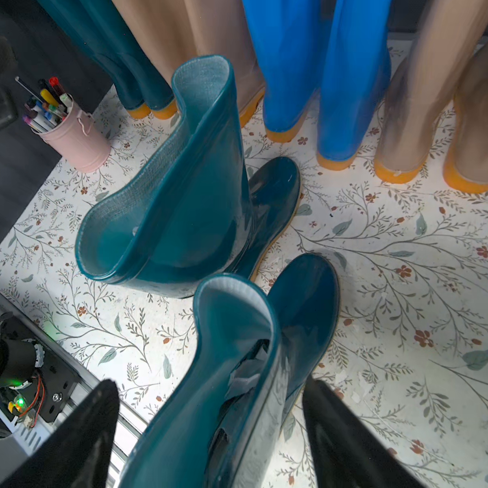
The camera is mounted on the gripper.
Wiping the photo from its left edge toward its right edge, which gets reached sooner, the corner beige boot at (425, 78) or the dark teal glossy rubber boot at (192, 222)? the dark teal glossy rubber boot
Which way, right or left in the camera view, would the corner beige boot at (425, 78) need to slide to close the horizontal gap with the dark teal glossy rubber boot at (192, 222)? left
